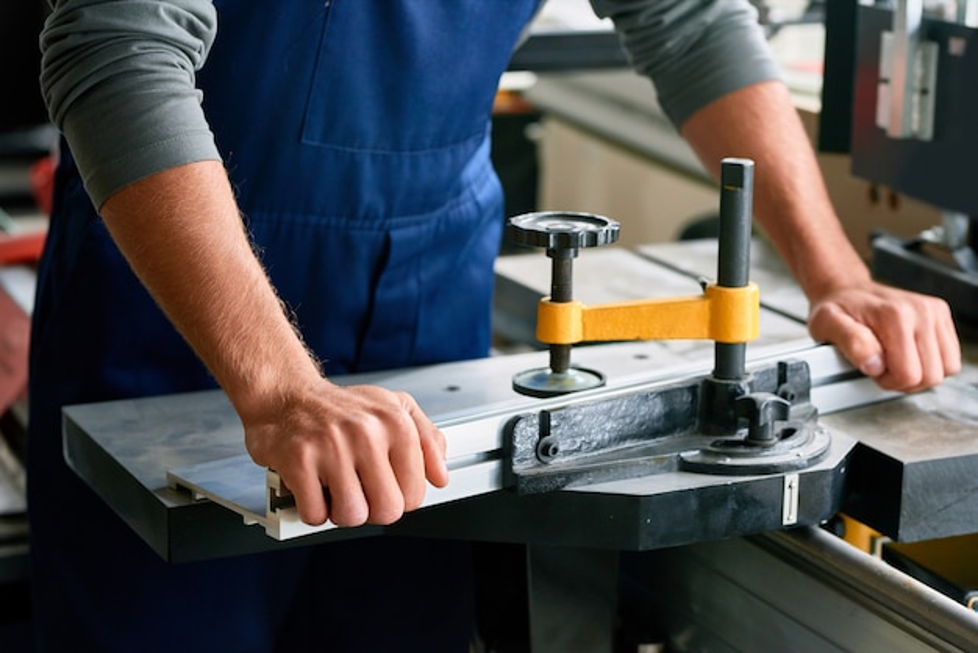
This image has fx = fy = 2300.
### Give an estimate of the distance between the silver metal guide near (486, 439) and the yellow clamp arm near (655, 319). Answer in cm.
13.9 centimeters.

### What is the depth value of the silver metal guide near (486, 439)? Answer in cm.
136.6 centimeters.

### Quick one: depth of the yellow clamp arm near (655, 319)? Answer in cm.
142.4 centimeters.

